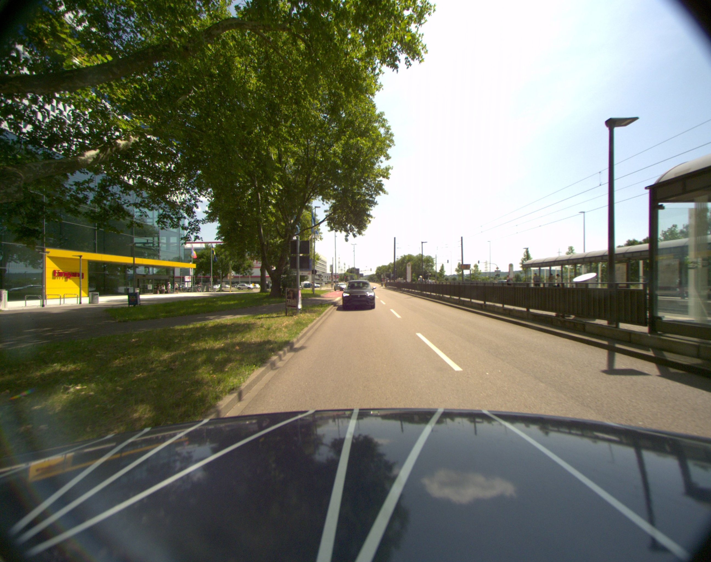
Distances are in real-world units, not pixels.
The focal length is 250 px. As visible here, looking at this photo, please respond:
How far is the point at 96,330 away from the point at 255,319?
5800 mm

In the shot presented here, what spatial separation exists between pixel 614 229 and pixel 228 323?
11785 millimetres

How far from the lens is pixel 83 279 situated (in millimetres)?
28829

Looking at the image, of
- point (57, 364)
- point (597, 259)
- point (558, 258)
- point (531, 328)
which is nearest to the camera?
point (57, 364)

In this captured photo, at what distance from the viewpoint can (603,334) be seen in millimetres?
5588

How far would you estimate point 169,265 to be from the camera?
38.8m

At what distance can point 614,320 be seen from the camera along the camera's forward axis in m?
5.41

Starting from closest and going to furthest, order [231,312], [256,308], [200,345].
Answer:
[200,345], [231,312], [256,308]

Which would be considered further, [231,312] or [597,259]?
[597,259]

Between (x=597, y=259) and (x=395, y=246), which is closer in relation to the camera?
(x=597, y=259)

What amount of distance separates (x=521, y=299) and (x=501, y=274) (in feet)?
201

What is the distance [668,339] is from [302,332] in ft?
26.4

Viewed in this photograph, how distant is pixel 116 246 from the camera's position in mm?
45436

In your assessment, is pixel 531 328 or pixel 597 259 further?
pixel 597 259

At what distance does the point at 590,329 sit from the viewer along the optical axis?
6.08 metres

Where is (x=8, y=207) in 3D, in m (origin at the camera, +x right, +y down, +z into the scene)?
(-6.81, -1.48, 4.89)

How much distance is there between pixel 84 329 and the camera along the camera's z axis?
390 inches

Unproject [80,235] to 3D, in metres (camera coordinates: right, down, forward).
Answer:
(-41.69, -7.28, 37.69)

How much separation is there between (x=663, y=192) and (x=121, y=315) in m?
20.5

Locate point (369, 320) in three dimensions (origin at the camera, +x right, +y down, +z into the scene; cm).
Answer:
(55, 156, 1062)

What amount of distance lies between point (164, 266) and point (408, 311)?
4425 cm

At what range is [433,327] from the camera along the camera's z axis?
28.6 ft

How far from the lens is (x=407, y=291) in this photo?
28.5m
